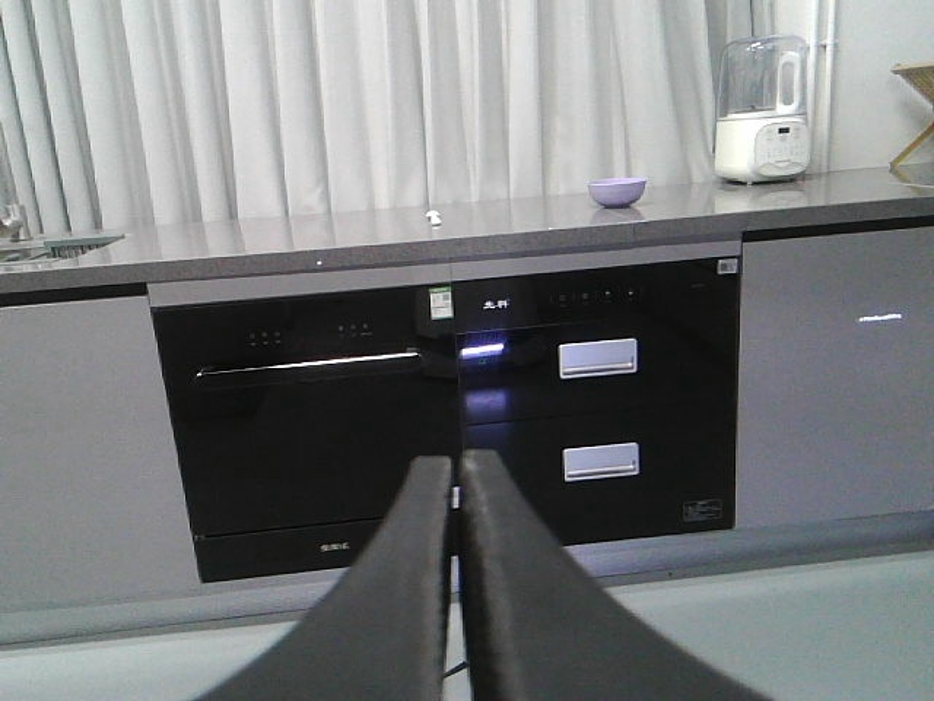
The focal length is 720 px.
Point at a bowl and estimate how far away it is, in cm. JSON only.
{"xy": [610, 190], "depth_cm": 159.9}
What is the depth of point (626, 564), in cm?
164.2
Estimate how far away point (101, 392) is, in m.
1.421
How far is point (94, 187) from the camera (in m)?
1.987
